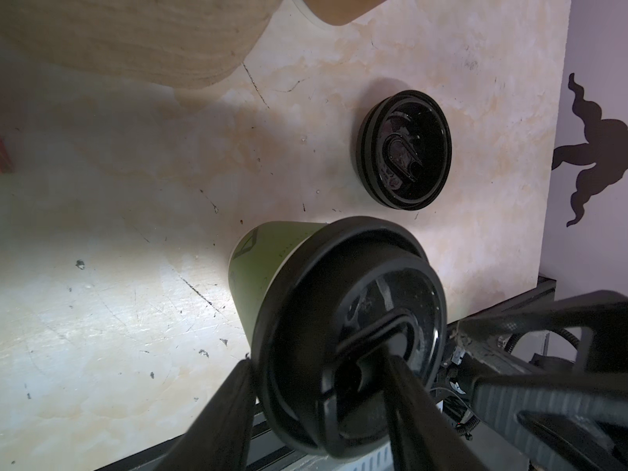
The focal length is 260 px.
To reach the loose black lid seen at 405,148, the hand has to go right.
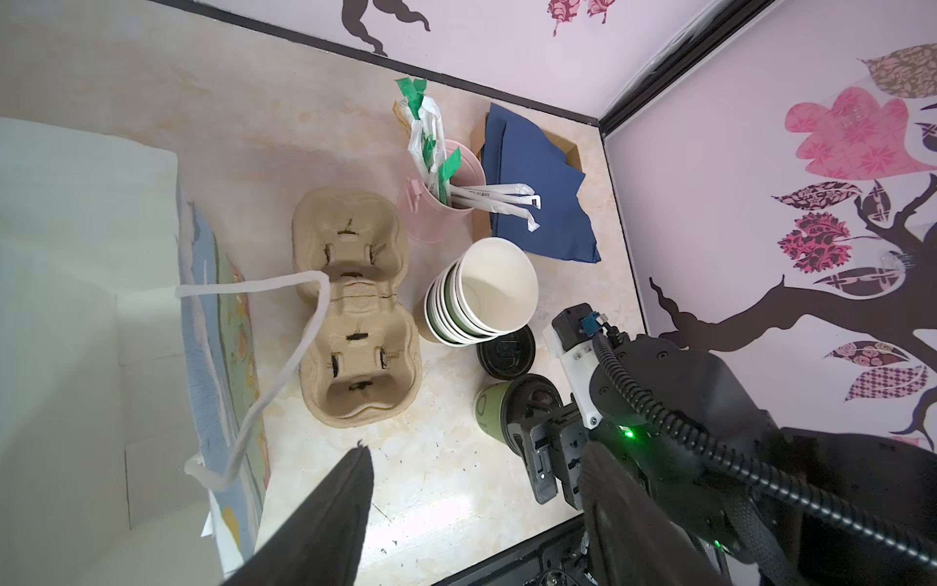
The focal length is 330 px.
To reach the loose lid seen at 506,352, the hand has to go right.
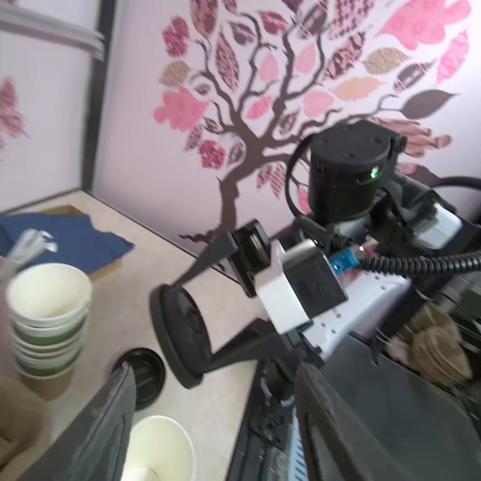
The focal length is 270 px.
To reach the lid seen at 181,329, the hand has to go left.
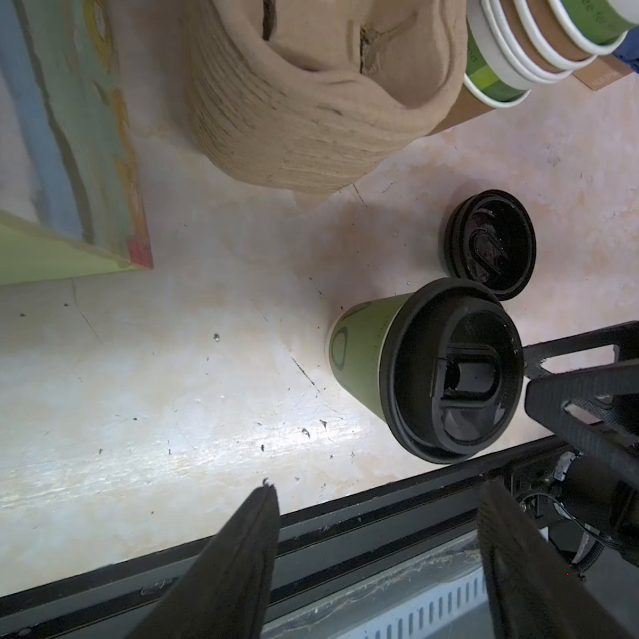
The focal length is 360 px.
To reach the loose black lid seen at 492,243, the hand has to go right.
